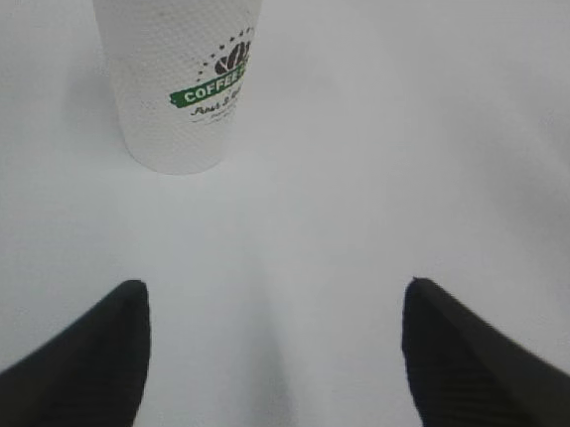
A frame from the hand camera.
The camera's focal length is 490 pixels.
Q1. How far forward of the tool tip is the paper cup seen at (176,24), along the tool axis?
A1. 3.6 in

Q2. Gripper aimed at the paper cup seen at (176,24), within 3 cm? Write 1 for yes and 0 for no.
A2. 0

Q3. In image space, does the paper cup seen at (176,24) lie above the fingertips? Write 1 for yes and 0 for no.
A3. 1

